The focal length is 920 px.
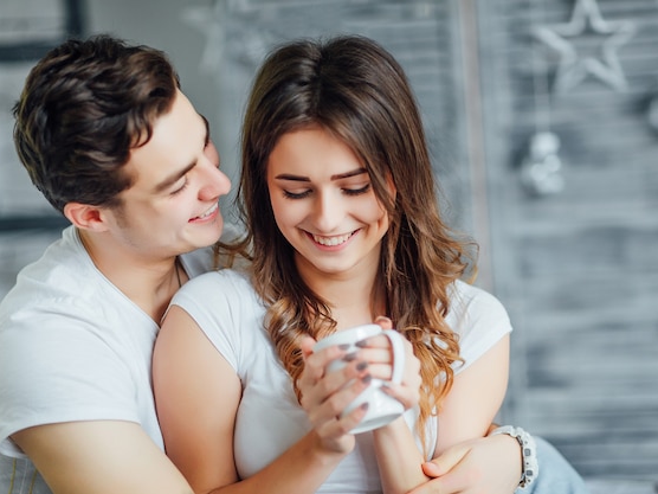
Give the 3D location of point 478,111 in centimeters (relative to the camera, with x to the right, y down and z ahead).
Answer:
(48, -43, 292)

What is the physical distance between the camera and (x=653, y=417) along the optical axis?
117 inches

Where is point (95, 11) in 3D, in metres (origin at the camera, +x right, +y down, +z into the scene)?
(-0.81, -0.81, 3.17)

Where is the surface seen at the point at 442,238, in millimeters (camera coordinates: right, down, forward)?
(200, -15, 1623)

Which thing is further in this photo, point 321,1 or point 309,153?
point 321,1

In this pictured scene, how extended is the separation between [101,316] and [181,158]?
0.29 metres

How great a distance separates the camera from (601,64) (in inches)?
113

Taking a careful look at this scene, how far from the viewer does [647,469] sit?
300cm

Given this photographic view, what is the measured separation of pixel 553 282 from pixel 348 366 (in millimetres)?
1937

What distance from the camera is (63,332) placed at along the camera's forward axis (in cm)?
143

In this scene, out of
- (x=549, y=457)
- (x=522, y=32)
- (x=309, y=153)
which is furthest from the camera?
(x=522, y=32)

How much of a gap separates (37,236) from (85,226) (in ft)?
5.76

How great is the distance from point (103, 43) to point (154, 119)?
0.54 ft

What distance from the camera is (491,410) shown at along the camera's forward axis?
1.60 m

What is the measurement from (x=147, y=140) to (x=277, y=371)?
43 cm

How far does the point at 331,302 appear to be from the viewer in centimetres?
162

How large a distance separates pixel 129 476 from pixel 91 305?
30 cm

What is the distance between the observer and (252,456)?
1.49 metres

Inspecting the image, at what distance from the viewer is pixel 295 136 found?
141 cm

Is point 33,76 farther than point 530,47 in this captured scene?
No

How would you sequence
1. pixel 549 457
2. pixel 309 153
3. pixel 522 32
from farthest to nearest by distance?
pixel 522 32, pixel 549 457, pixel 309 153

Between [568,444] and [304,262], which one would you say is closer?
[304,262]

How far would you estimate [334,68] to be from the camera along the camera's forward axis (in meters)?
1.45
